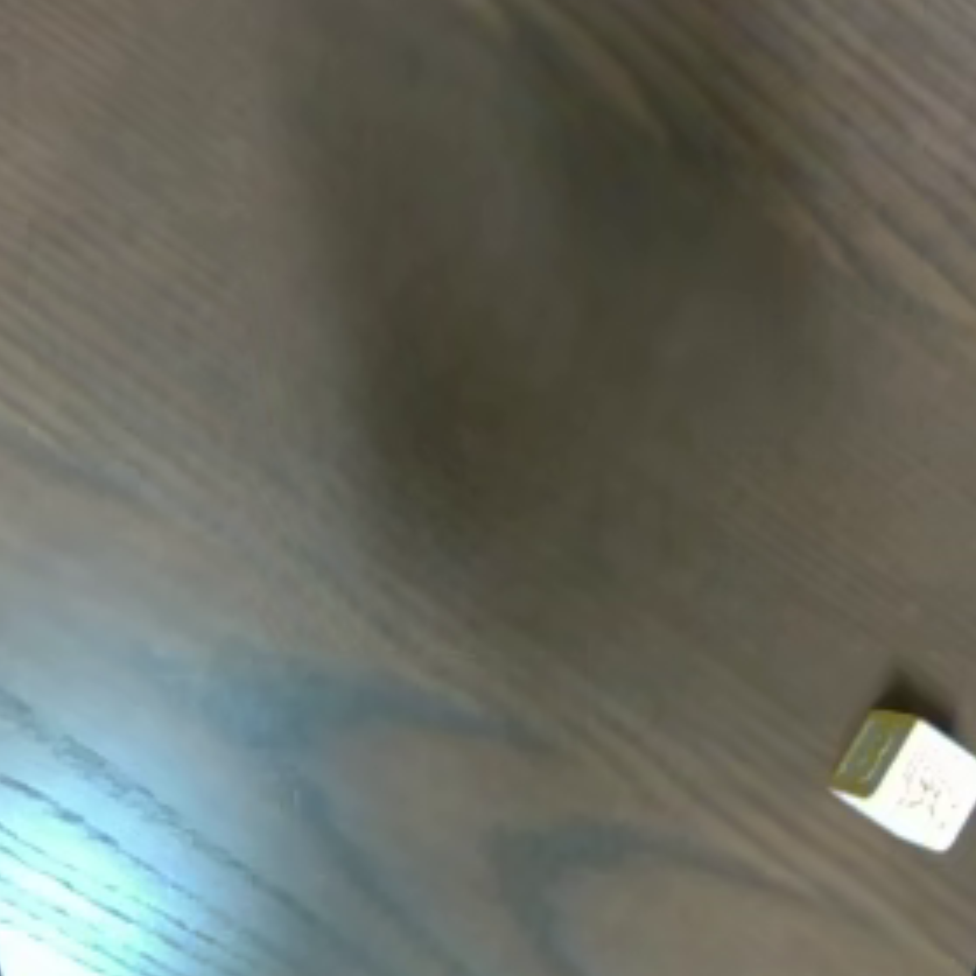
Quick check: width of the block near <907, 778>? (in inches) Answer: Around 1.6 inches.
